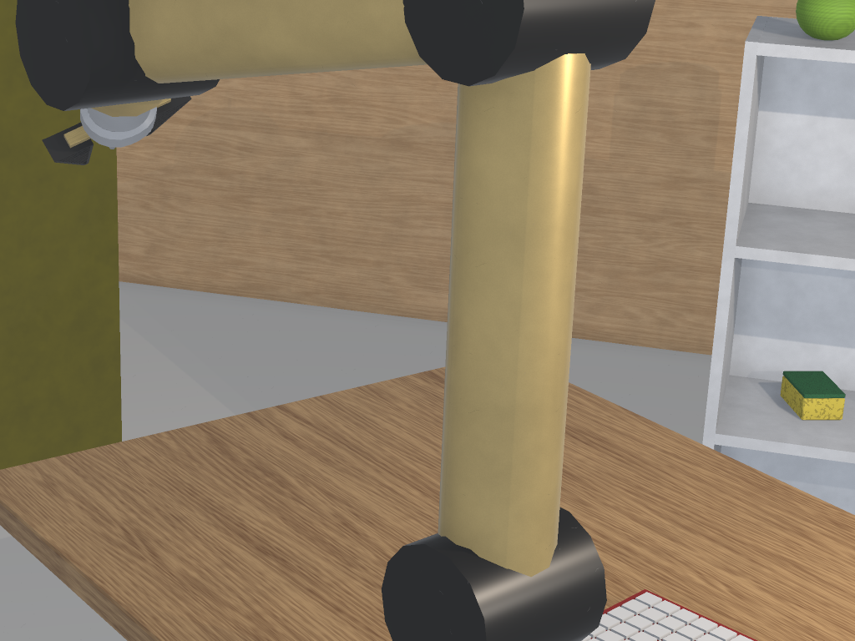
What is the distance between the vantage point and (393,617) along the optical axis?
1172 mm

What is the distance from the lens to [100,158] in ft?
10.139

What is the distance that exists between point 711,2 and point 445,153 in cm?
75.0

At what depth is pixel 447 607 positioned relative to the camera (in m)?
1.124

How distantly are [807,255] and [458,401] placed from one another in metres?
1.105

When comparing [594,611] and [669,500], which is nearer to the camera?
[594,611]

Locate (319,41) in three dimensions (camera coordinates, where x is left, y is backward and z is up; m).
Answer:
(0.072, -1.087, 0.185)

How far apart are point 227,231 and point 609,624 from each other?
10.125 ft

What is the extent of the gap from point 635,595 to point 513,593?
31.1 centimetres

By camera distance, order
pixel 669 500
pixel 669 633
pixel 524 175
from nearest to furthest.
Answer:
pixel 524 175
pixel 669 633
pixel 669 500

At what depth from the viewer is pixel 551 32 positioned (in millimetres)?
989

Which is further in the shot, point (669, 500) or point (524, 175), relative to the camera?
point (669, 500)

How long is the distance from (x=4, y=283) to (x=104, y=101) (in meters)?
1.928

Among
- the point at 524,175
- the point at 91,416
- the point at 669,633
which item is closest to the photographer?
the point at 524,175

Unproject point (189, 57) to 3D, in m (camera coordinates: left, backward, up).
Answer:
(0.167, -1.152, 0.185)

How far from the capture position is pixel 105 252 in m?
3.155

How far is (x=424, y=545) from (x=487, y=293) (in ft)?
0.619

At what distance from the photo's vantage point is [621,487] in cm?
164.8

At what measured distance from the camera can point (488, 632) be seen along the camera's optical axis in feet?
3.606

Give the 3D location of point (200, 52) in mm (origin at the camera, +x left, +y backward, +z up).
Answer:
(158, -1143, 186)

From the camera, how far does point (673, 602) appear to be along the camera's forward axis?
139.2 centimetres

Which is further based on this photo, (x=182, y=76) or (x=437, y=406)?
(x=437, y=406)

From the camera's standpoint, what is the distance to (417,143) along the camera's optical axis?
13.492ft
